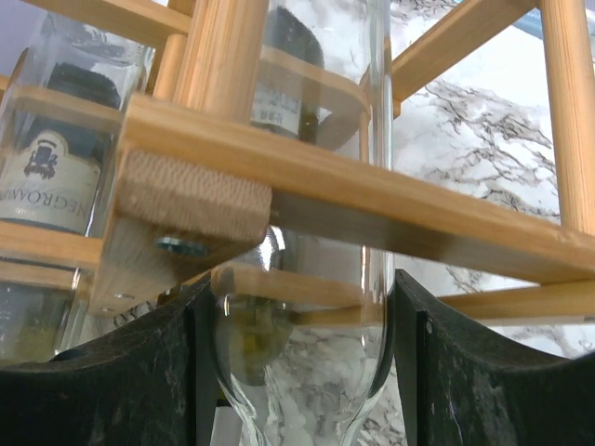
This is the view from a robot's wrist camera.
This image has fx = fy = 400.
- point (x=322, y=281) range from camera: 12 cm.
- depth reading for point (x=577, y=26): 12 cm.
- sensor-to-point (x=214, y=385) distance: 12 cm.
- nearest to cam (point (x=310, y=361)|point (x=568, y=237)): Point (x=568, y=237).
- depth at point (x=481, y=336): 8 cm.
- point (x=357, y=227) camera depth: 7 cm.
